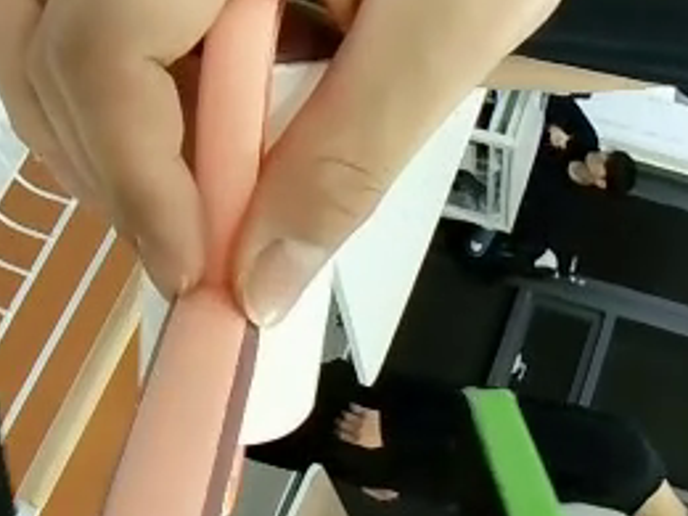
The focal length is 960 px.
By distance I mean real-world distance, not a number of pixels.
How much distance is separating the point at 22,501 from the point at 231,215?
0.331 metres

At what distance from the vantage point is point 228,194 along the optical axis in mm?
174

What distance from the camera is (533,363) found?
16.652ft

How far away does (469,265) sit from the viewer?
17.847 ft

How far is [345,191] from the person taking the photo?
0.170 m

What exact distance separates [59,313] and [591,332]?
15.198 feet

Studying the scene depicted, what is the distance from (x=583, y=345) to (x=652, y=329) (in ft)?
1.245

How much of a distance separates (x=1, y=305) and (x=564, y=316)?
4718 millimetres

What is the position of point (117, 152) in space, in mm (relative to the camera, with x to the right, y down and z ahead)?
(-40, -18, 165)

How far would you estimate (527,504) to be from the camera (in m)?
0.121

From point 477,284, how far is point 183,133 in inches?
209.13

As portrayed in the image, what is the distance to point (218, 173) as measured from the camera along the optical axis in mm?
174

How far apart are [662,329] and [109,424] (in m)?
4.535

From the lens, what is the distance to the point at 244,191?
17.5cm

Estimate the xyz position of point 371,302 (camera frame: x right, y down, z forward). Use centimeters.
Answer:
(4.4, 6.9, 147.2)

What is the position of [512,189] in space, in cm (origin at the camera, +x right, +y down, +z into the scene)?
(80.4, -31.7, 452.0)

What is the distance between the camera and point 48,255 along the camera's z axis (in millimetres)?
634

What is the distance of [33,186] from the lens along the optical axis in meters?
0.586
